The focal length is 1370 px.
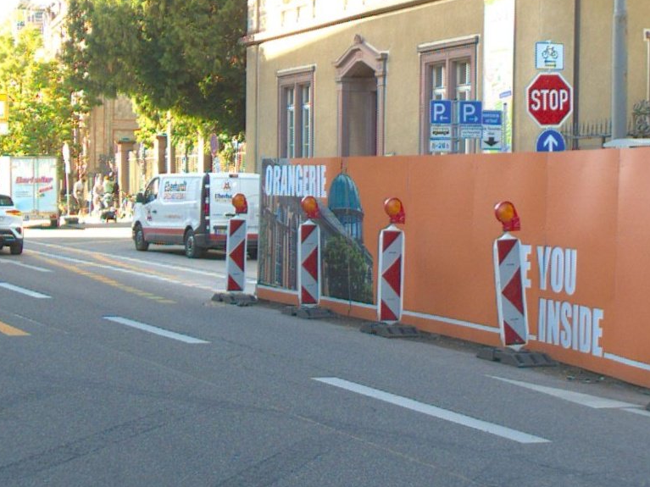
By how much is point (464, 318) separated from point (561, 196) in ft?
7.87

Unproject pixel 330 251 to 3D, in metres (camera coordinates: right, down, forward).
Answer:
(0.07, 0.10, 18.10)

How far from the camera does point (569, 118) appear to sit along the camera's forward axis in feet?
88.8

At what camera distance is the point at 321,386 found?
35.7ft

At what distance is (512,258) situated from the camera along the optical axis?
1362 centimetres

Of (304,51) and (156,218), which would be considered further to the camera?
(304,51)

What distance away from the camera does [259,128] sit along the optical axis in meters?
40.9

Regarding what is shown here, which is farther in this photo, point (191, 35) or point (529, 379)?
point (191, 35)

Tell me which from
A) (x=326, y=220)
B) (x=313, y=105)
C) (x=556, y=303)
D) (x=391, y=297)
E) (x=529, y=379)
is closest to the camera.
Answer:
(x=529, y=379)

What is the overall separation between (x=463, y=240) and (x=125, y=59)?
28313 mm

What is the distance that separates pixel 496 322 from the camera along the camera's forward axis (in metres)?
14.3

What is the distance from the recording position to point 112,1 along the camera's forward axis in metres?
42.4

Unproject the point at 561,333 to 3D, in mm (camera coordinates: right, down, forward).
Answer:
(2299, 833, 13359)

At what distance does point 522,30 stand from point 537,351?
15098mm

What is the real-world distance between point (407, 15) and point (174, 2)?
12114mm

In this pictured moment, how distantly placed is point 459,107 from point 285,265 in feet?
22.1

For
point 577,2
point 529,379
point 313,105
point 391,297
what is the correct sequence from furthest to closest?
point 313,105 → point 577,2 → point 391,297 → point 529,379

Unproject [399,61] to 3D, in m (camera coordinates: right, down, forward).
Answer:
(1.79, -4.14, 32.53)

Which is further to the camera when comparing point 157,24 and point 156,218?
point 157,24

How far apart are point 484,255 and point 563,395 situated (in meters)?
3.83

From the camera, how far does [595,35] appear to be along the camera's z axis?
27.3 meters

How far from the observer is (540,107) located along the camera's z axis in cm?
2291

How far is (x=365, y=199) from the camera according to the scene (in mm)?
17079
